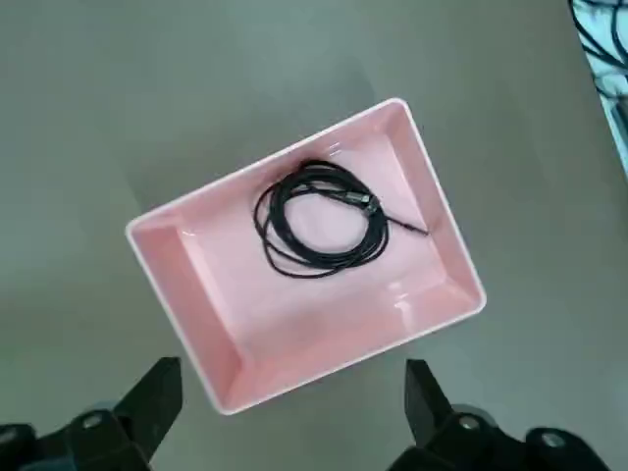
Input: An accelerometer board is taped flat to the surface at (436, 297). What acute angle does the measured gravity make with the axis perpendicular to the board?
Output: 86 deg
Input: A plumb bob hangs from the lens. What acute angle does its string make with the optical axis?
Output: 8 deg
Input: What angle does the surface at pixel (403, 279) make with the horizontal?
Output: 0 deg
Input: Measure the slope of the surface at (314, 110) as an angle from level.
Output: 0 deg
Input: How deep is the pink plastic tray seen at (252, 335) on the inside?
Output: 98 millimeters
